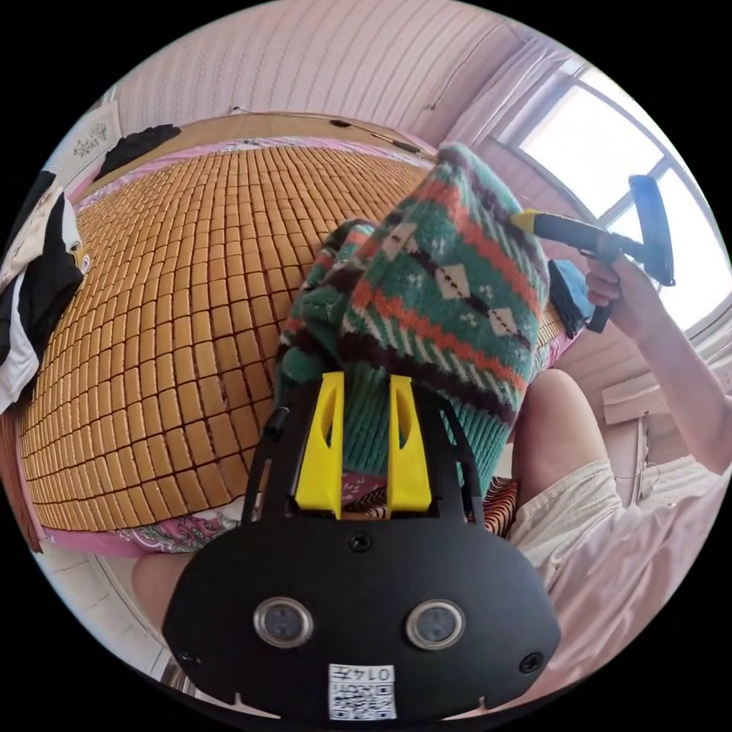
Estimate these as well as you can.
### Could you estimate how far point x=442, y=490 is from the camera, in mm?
64 mm

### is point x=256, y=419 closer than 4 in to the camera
No

